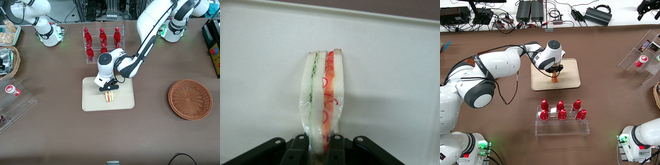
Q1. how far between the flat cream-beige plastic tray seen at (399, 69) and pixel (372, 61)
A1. 4.3 cm or so.

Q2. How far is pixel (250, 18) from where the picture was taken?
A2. It's roughly 19.3 cm from the lens.

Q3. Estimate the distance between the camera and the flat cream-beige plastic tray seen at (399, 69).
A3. 20.5 cm.

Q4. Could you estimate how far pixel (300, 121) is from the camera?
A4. Close to 21.0 cm.

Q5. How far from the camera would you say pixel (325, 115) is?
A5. I'd say 12.8 cm.

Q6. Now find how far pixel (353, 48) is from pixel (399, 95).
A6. Best guess: 10.3 cm.

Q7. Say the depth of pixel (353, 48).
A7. It's roughly 20.0 cm from the lens.

